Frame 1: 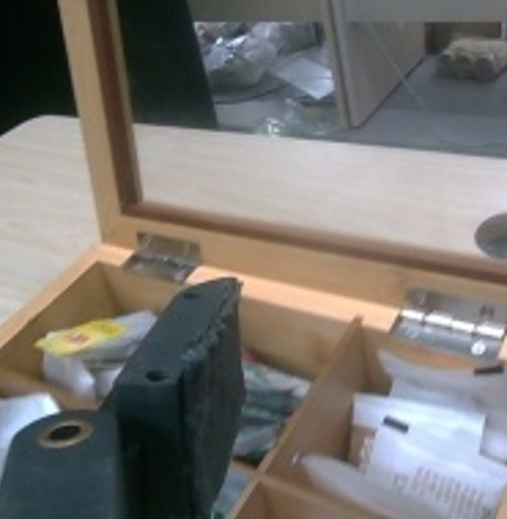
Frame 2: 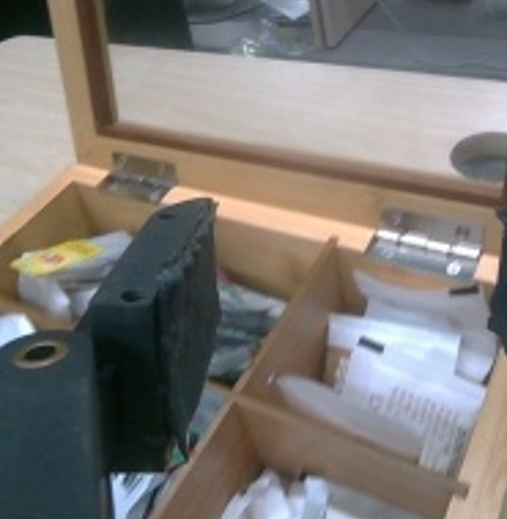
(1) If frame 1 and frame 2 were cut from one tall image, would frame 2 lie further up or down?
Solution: Down.
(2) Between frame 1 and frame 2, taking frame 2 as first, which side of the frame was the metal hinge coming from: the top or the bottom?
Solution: The top.
